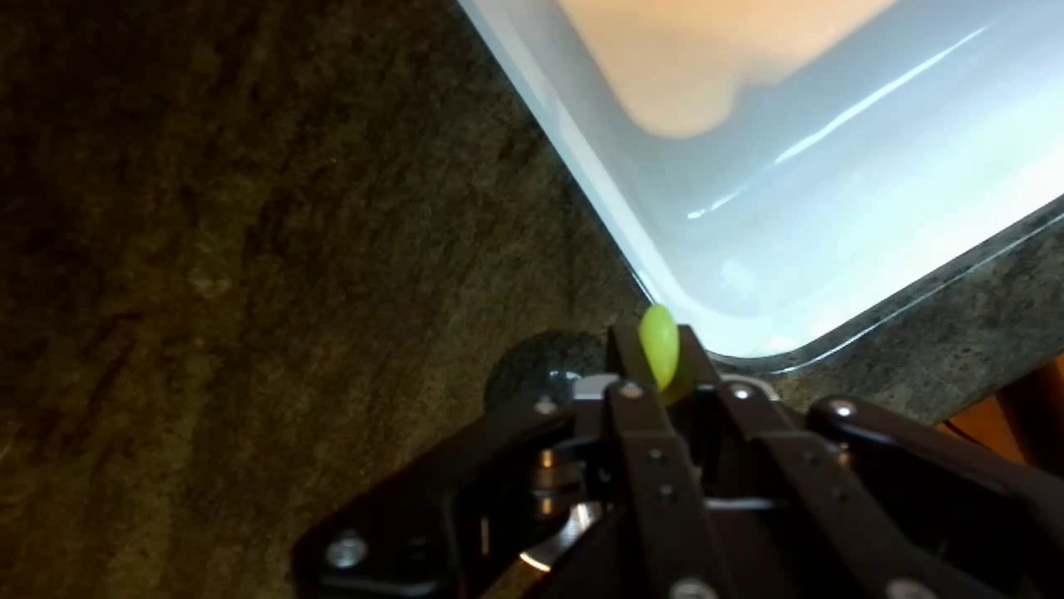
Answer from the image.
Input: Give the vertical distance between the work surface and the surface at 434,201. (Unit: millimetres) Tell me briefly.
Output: It's 0 mm up.
